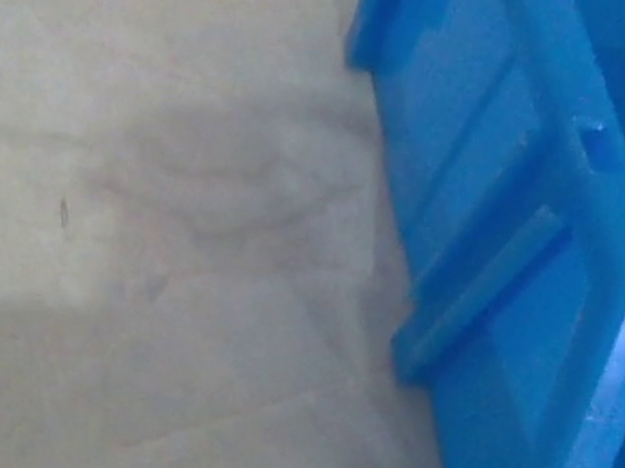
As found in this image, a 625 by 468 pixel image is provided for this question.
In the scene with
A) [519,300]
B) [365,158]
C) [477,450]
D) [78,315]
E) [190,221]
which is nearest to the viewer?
[519,300]

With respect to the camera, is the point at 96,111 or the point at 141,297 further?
the point at 96,111

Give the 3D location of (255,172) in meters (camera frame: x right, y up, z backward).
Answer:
(-0.021, 0.022, -0.260)

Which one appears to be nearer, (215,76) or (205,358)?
(205,358)

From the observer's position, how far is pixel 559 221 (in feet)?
0.473

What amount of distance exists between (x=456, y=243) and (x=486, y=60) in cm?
5.0

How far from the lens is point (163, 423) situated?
20.2 centimetres

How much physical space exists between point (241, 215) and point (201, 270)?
26 mm

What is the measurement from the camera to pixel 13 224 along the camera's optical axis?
224mm

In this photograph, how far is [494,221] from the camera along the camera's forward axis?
168 millimetres

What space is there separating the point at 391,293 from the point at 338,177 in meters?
0.050

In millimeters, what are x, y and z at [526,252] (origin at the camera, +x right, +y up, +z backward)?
(45, -4, -155)

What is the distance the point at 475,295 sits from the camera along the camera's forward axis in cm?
17.4

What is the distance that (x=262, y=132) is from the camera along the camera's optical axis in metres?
0.271

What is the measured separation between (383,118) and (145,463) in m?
0.158

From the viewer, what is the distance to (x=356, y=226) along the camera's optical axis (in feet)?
0.847

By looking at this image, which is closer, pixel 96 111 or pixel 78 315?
pixel 78 315

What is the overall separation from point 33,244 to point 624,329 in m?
0.173

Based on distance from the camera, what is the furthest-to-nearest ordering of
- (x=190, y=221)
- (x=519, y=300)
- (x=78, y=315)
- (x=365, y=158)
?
(x=365, y=158) > (x=190, y=221) > (x=78, y=315) > (x=519, y=300)

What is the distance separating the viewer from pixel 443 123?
8.79 inches

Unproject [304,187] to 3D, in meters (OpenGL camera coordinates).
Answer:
(-0.003, 0.017, -0.262)

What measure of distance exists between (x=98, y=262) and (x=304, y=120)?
10.1 cm

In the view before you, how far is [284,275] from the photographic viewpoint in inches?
9.44
